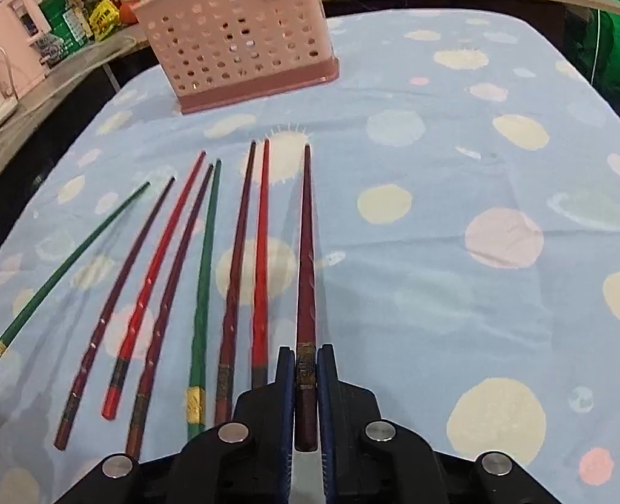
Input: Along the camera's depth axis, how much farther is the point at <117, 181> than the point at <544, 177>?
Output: 12.5 centimetres.
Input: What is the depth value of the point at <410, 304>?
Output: 18.8 centimetres.
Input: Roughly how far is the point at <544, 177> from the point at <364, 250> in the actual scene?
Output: 13.9 centimetres.
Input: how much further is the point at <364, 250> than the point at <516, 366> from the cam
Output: 6.3 centimetres.
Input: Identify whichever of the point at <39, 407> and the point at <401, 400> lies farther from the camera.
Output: The point at <39, 407>.
